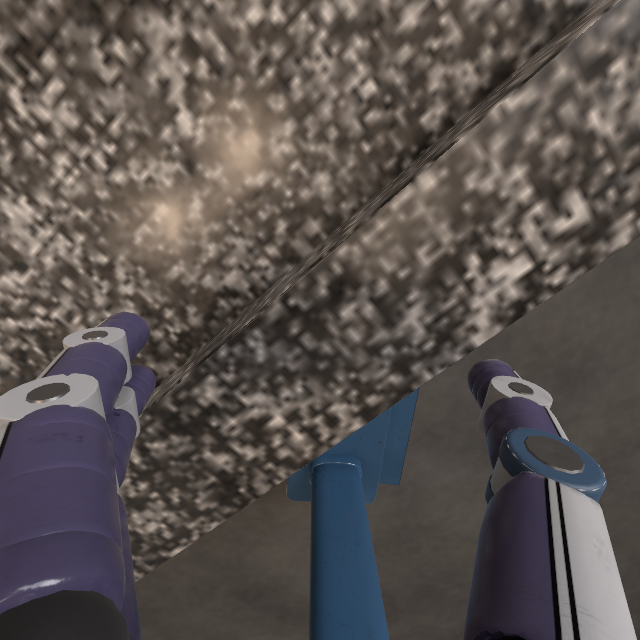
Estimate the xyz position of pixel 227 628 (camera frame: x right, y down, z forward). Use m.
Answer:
(-0.545, 1.819, 1.778)

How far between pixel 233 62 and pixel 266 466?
0.23 m

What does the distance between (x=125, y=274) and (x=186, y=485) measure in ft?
0.47

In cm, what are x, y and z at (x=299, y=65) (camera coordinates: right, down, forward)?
(-1.1, -13.9, 16.5)

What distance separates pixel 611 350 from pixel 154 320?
1607 mm

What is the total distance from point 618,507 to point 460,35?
2.21 meters

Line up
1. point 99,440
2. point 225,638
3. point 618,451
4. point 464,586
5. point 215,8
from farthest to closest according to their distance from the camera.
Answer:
point 225,638 → point 464,586 → point 618,451 → point 215,8 → point 99,440

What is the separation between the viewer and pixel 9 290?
0.20 m

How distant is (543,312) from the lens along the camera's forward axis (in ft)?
3.72

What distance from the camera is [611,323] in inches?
45.36

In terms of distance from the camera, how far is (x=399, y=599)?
170.9cm

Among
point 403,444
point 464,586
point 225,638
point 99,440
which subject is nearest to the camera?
point 99,440

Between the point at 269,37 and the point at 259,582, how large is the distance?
2.18m

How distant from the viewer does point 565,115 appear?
123mm

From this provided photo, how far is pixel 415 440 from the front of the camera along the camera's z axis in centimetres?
132.8

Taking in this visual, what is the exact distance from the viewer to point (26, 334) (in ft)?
0.71

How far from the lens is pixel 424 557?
1.59 metres

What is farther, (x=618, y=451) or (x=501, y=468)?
(x=618, y=451)

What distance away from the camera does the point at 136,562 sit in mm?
210

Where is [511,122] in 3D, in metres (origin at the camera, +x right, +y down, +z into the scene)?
(0.078, -0.081, 0.123)

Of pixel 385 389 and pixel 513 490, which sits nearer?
pixel 513 490

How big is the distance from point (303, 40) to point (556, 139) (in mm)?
135

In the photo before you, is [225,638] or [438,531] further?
[225,638]
